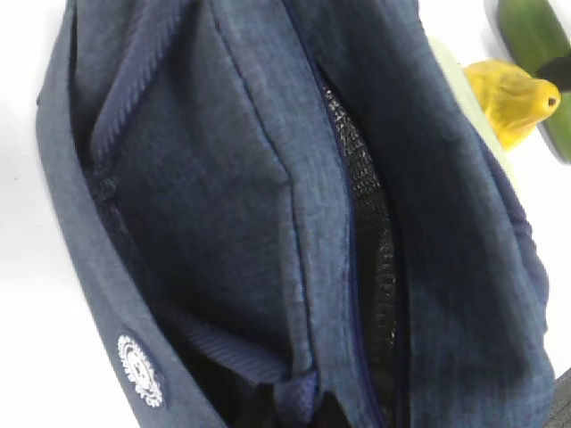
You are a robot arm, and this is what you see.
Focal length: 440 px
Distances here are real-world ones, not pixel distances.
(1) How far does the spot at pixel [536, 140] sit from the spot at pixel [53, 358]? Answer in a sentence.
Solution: The 3D distance between the spot at pixel [53, 358] and the spot at pixel [536, 140] comes to 414 millimetres.
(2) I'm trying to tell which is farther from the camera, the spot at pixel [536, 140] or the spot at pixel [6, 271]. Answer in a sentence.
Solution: Of the spot at pixel [536, 140] and the spot at pixel [6, 271], the one sitting further away is the spot at pixel [536, 140].
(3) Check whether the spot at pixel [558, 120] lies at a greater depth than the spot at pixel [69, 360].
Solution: Yes
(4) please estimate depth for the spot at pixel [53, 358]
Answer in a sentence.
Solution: The spot at pixel [53, 358] is at a depth of 268 millimetres.
